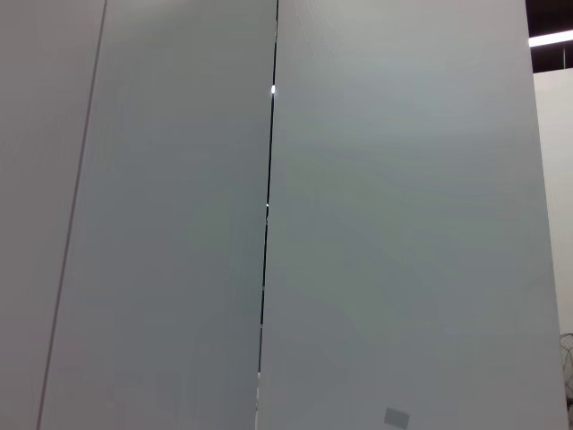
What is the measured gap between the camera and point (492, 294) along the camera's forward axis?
733mm

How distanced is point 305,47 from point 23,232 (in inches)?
25.74

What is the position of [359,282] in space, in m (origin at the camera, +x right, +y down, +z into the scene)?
(0.116, 0.096, 0.804)

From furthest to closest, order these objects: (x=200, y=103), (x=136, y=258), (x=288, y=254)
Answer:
(x=288, y=254), (x=200, y=103), (x=136, y=258)

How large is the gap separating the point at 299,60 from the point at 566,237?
151.8 centimetres

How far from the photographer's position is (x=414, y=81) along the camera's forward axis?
86.4 cm

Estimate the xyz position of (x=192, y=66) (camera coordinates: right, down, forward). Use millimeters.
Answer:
(-111, -192, 698)

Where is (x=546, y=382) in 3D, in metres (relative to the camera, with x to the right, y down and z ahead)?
(0.328, 0.204, 0.679)

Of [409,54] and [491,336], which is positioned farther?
[409,54]

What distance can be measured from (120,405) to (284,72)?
63.4cm

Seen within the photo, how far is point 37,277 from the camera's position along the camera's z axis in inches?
17.46

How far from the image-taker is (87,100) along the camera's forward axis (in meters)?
0.51

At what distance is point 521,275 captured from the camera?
2.386 feet

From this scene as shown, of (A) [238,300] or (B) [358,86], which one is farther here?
(B) [358,86]

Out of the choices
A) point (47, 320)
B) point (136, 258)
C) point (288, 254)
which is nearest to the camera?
point (47, 320)

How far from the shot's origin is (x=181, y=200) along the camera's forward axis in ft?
2.12

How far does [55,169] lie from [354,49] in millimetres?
599

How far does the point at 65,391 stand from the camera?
463mm

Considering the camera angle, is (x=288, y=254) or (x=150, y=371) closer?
(x=150, y=371)

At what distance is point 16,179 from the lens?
432 mm

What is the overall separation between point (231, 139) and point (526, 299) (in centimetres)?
45.3

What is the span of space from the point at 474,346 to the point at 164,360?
40.1 cm

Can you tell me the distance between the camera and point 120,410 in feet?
1.72
